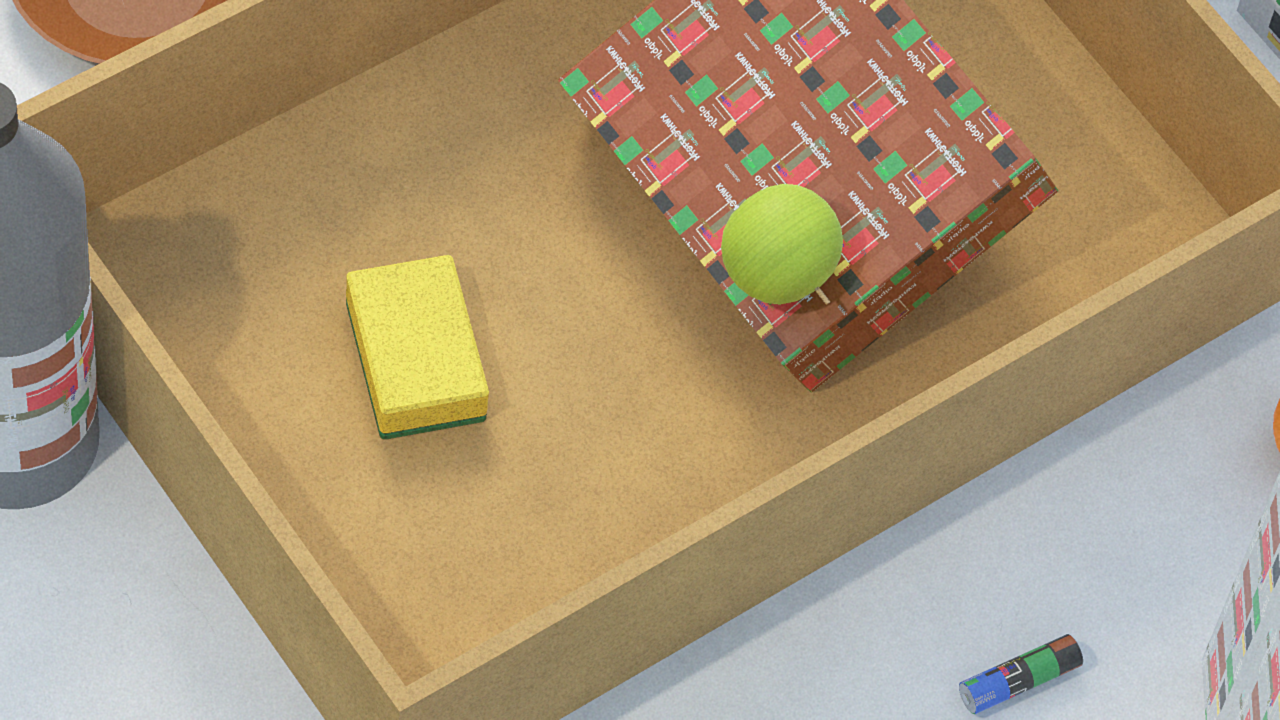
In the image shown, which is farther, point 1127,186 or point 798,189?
point 1127,186

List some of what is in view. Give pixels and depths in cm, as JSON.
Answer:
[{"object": "battery", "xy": [1021, 674], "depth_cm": 224.1}, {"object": "box", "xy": [821, 131], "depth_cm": 230.9}]

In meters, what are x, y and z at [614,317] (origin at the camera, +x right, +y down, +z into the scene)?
(-0.014, -0.023, 2.350)

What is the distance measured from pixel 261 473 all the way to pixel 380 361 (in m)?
0.09

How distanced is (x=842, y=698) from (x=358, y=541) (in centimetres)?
26.6

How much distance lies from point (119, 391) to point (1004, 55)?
0.55m

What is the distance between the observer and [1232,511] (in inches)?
91.38

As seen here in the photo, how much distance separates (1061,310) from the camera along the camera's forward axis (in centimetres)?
237.4

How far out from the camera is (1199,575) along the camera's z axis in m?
2.30

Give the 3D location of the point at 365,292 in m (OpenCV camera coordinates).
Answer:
(-0.146, -0.036, 2.311)

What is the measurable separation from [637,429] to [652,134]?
0.527 ft

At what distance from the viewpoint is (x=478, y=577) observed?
226.2 cm

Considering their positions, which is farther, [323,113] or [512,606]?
[323,113]

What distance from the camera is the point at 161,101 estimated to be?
2.31 meters

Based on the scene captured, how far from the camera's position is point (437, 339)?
90.51 inches

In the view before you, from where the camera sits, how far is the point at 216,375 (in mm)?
2312

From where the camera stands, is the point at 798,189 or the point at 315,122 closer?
the point at 798,189

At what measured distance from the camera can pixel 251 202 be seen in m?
2.37
